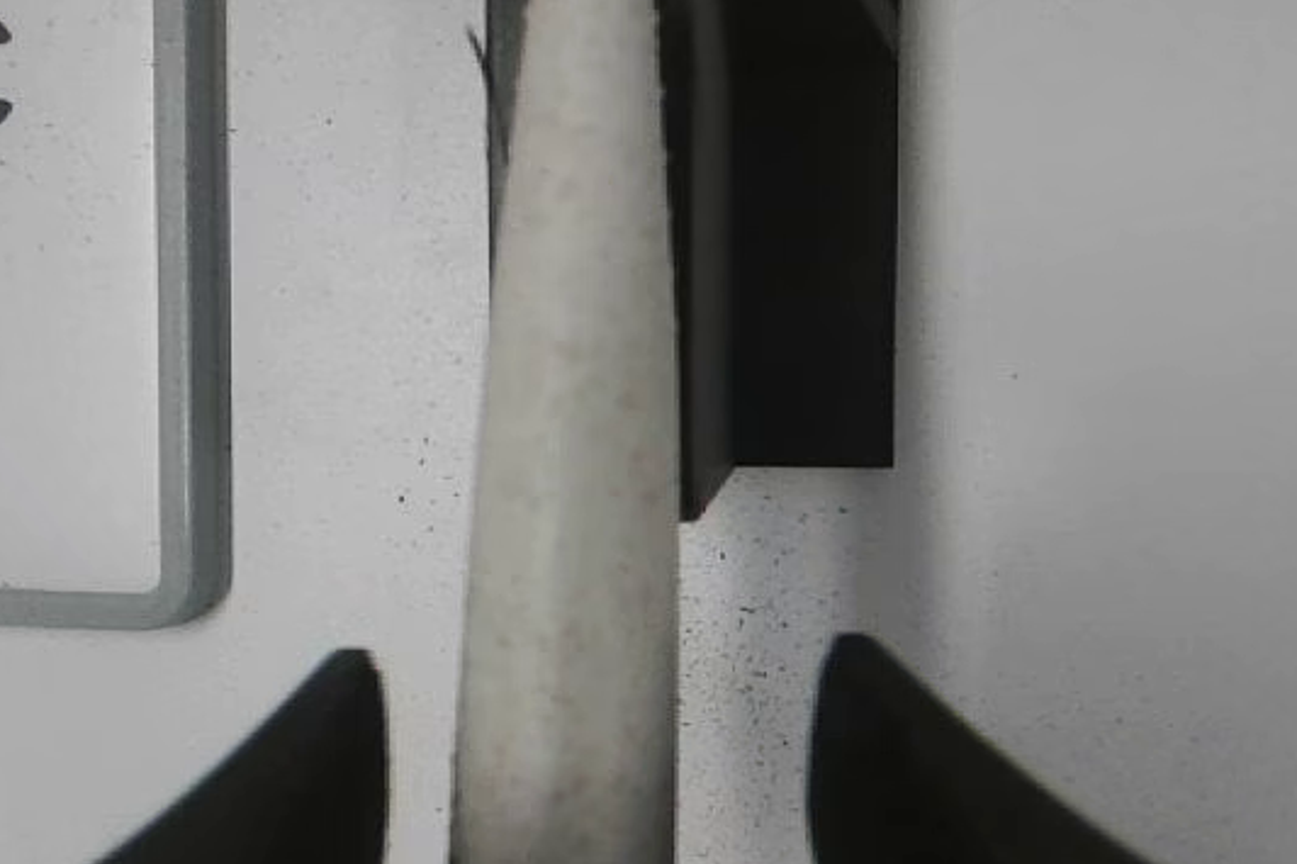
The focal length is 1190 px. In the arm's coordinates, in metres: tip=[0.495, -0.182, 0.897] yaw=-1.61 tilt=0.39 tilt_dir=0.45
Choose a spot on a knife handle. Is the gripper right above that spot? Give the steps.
Knife handle: at (563, 441)
Where the gripper would land: (601, 740)
Gap right in the image ≈ 0.002 m
Gap up in the image ≈ 0.031 m
Image right, in the arm's axes = (cos(yaw), sin(yaw)) = (cos(-1.61), sin(-1.61)) = (-0.039, -0.999)
Image up, in the arm's axes = (-sin(yaw), cos(yaw)) = (0.999, -0.039)
Move = gap right × image right + gap up × image up = 0.002 × (-0.039, -0.999) + 0.031 × (0.999, -0.039) = (0.031, -0.003) m
Target = tip + move = (0.495, -0.182) + (0.031, -0.003) = (0.526, -0.185) m
Length of the move = √(0.031² + (-0.003)²) = 0.031 m
Lined up (within 0.02 m)? 0.031 ≥ 0.02, so no
